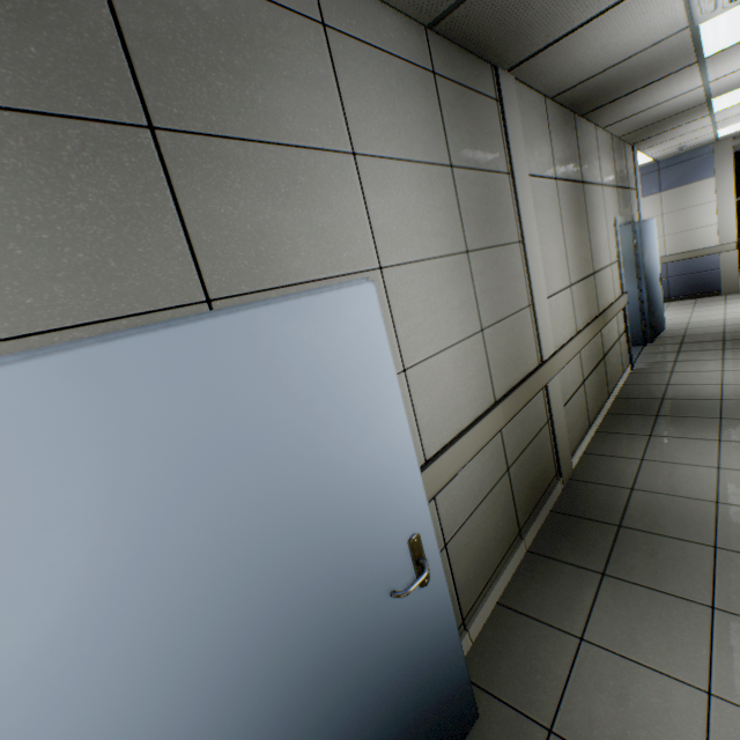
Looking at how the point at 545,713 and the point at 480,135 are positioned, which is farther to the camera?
the point at 480,135

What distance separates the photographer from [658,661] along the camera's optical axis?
177cm

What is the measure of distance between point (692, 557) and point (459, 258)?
2309mm

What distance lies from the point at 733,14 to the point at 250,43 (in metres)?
3.66

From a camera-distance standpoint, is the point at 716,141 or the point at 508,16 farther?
the point at 716,141

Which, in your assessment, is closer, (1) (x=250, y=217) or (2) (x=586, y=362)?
(1) (x=250, y=217)

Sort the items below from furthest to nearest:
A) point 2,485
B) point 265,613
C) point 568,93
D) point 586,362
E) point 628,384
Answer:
point 628,384
point 586,362
point 568,93
point 265,613
point 2,485

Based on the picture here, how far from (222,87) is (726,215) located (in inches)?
435

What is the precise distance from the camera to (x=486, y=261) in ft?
7.88

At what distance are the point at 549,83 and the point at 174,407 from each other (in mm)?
3797

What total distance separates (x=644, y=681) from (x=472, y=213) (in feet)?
8.40

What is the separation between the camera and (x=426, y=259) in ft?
6.34

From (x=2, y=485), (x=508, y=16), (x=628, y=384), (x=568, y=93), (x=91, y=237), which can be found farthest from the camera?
(x=628, y=384)

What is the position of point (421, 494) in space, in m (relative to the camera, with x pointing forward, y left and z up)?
(1.47, -0.20, -0.49)

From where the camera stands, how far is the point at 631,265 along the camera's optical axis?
610cm

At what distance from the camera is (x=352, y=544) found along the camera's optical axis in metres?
1.24

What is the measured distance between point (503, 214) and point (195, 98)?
2.11m

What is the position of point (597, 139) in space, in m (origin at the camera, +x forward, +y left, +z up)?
(4.61, -2.83, 2.88)

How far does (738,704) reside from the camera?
1.55 meters

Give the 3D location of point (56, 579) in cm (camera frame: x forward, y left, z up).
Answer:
(75, 64, -43)

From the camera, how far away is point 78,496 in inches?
30.5

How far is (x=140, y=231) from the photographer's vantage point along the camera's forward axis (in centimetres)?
100

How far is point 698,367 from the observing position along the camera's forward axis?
4.97 metres
